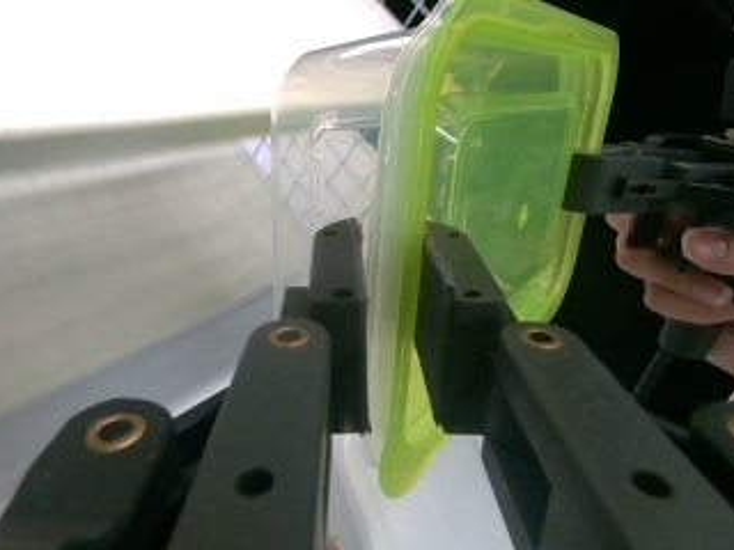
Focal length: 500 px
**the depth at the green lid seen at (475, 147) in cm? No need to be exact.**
19 cm

